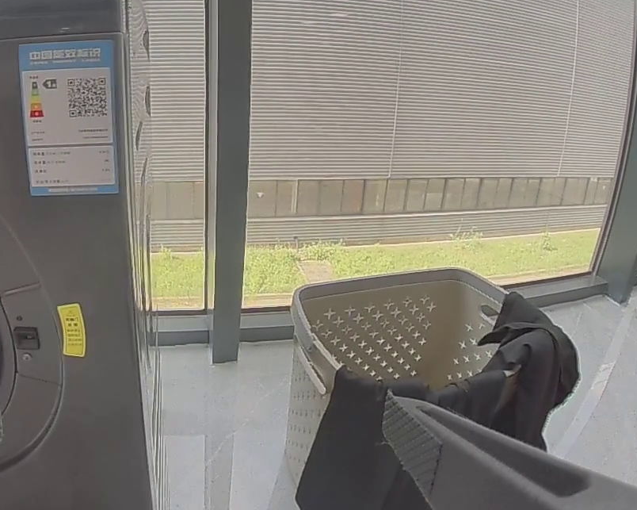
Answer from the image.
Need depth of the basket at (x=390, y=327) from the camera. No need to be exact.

73 cm

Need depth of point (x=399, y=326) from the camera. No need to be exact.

74 cm

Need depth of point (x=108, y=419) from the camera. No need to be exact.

31 cm

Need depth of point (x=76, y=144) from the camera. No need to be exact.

21 cm

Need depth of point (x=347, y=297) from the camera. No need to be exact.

67 cm

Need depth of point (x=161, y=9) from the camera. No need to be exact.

68 cm

